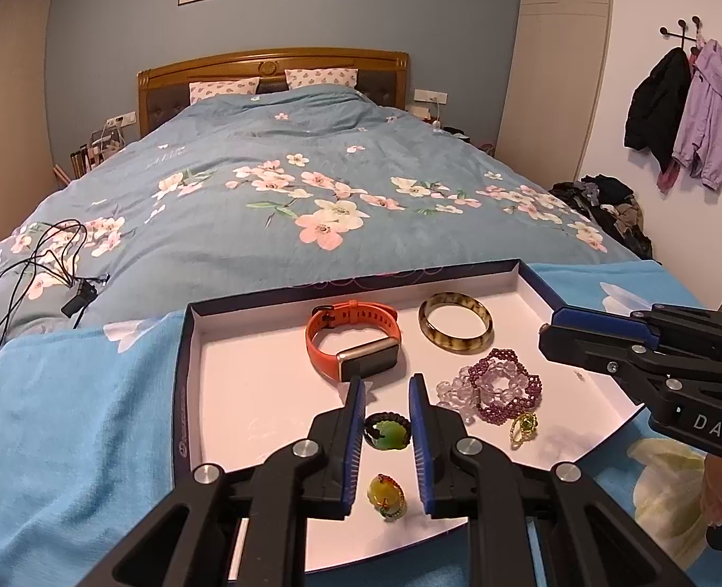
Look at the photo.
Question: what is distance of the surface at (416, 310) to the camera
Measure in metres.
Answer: 0.267 m.

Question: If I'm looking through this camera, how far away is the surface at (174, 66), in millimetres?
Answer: 1439 mm.

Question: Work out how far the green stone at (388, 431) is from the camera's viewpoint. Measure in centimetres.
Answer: 12.8 cm.

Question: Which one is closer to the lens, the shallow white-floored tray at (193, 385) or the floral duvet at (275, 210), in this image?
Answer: The shallow white-floored tray.

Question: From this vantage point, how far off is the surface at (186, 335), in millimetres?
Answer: 199 mm.

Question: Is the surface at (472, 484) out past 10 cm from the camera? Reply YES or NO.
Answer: NO.

